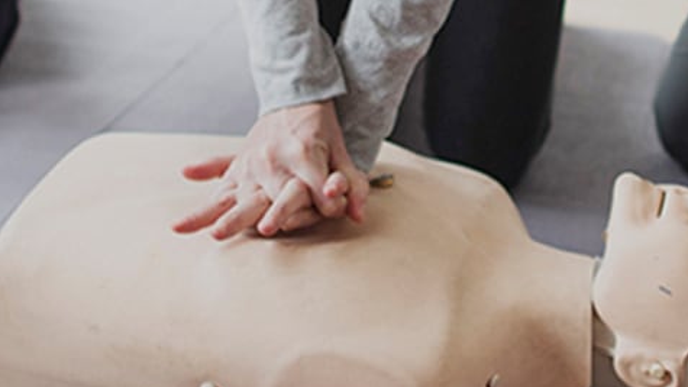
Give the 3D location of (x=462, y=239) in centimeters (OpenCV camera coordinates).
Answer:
(11, 5, 118)

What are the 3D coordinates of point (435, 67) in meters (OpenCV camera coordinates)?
(0.13, -0.17, 1.69)

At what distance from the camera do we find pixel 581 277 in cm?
118

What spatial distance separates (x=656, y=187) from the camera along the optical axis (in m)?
1.21

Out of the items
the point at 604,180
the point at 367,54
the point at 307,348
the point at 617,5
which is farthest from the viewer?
the point at 617,5

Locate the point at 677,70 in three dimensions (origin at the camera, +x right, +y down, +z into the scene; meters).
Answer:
(0.47, -0.17, 1.74)

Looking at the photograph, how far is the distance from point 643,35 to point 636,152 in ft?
1.45

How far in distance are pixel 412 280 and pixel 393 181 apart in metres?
0.18

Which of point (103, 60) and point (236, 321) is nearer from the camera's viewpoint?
point (236, 321)

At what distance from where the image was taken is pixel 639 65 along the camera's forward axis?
2.06 m

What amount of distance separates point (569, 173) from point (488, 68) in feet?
0.70

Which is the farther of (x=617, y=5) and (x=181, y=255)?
(x=617, y=5)

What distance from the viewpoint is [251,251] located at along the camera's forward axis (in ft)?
3.68

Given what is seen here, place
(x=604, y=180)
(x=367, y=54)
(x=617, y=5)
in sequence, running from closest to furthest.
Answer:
1. (x=367, y=54)
2. (x=604, y=180)
3. (x=617, y=5)

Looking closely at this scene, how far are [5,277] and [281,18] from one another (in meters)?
0.38

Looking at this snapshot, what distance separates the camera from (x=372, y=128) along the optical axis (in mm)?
1250

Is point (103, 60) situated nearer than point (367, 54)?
No

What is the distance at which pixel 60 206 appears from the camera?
1205 millimetres

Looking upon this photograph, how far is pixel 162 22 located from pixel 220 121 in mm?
402

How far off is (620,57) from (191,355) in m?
1.23

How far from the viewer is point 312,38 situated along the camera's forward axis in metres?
1.22

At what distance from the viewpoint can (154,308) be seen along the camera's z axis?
1.10 m

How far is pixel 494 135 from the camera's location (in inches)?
65.7
